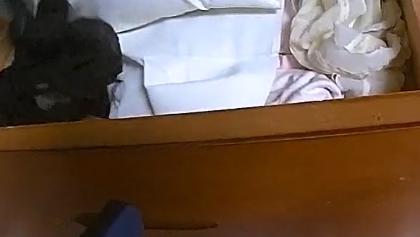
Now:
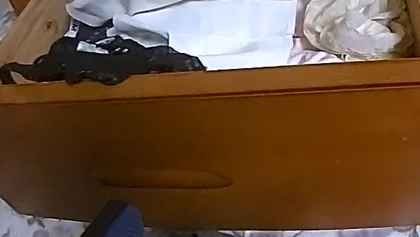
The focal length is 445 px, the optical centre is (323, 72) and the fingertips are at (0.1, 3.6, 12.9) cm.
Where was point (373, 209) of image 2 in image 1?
out of view
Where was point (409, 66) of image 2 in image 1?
[406, 101]
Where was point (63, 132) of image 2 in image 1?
[44, 177]
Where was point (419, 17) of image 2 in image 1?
[416, 28]
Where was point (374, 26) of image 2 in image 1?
[366, 40]
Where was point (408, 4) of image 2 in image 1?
[404, 11]
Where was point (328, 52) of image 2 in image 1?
[317, 72]
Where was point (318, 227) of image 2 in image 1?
out of view
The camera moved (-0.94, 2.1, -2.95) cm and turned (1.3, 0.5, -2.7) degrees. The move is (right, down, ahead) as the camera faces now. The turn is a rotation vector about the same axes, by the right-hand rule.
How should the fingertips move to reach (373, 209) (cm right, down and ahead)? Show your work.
In image 1: out of view, so can't triangulate
Estimated depth ≈ 28.6 cm
Right of the camera ≈ 3.3 cm
Down from the camera ≈ 9.2 cm
Offset = (right, down, depth) - fingertips = (3.3, 9.2, 28.6) - (0.1, 3.6, 12.9) = (3.2, 5.6, 15.7) cm
Between the fingers? no
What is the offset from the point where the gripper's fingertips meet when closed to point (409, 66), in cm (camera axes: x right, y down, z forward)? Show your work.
In image 1: (406, 101)
Lens distortion: small
Without the rotation = (406, 101) rotated by (-1.3, -0.5, 2.7) degrees = (400, 115)
Parallax in y = 115 - 66 = 49 px
Pixels from centre = 115 - 72 = 43 px
Depth = (focal length * move down - pixels from centre * move ahead) / parallax = (445 * 2.1 - 43 * (-2.95)) / 49 = (934.5 - (-126.85)) / 49 = 1061.35 / 49 = 21.7 cm
Right of the camera = (x - centre x) * depth / focal length = (409 - 323) * 21.7 / 445 = 4.2 cm
Down from the camera = (y - centre y) * depth / focal length = (66 - 72) * 21.7 / 445 = -0.3 cm
Offset = (right, down, depth) - fingertips = (4.2, -0.3, 21.7) - (0.1, 3.6, 12.9) = (4.1, -3.9, 8.8) cm
Between the fingers? no
